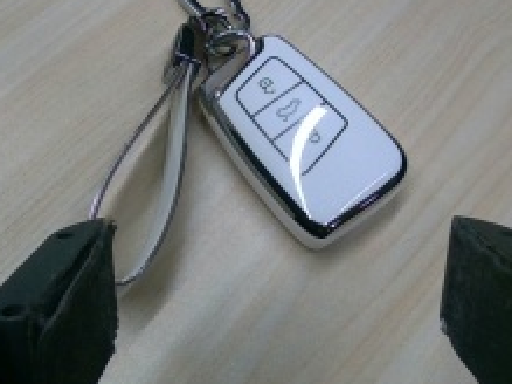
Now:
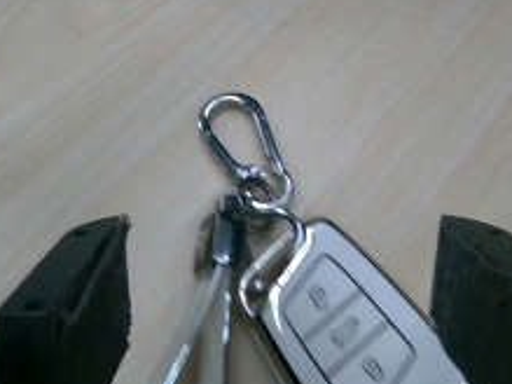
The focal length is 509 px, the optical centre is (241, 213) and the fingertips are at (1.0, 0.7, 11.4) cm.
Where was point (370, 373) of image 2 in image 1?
[309, 137]
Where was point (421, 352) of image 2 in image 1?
[352, 123]
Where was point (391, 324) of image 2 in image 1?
[329, 104]
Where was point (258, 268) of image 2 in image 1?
[218, 74]
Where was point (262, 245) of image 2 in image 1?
[223, 62]
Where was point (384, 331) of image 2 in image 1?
[323, 109]
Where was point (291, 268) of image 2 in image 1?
[245, 69]
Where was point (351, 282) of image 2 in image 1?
[296, 75]
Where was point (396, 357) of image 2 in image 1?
[332, 126]
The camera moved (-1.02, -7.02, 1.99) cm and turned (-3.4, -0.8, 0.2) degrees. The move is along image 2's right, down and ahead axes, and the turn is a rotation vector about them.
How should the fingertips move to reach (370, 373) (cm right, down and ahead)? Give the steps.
Same point in image 1: (309, 137)
Lens distortion: small
Without the rotation = (309, 137) rotated by (3.4, 0.8, -0.2) degrees = (317, 105)
Parallax in y = 105 − 373 = -268 px
Pixels from centre = 105 − 213 = -108 px
Depth = (focal length × move down − pixels from centre × move ahead) / parallax = (509 × (-7.02) − (-108) × 1.99) / (-268) = (-3573.18 − (-214.92)) / (-268) = -3358.26 / (-268) = 12.5 cm
Right of the camera = (x − centre x) × depth / focal length = (370 − 241) × 12.5 / 509 = 3.2 cm
Down from the camera = (y − centre y) × depth / focal length = (373 − 213) × 12.5 / 509 = 3.9 cm
From the fingertips = (right, down, depth) − fingertips = (3.2, 3.9, 12.5) − (1.0, 0.7, 11.4) = (2.2, 3.2, 1.1) cm
Between the fingers? no
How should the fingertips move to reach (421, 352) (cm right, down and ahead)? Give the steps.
Same point in image 1: (352, 123)
Lens distortion: small
Without the rotation = (352, 123) rotated by (3.4, 0.8, -0.2) degrees = (361, 91)
Parallax in y = 91 − 352 = -261 px
Pixels from centre = 91 − 213 = -122 px
Depth = (focal length × move down − pixels from centre × move ahead) / parallax = (509 × (-7.02) − (-122) × 1.99) / (-261) = (-3573.18 − (-242.78)) / (-261) = -3330.4 / (-261) = 12.8 cm
Right of the camera = (x − centre x) × depth / focal length = (421 − 241) × 12.8 / 509 = 4.5 cm
Down from the camera = (y − centre y) × depth / focal length = (352 − 213) × 12.8 / 509 = 3.5 cm
From the fingertips = (right, down, depth) − fingertips = (4.5, 3.5, 12.8) − (1.0, 0.7, 11.4) = (3.5, 2.8, 1.4) cm
Between the fingers? no
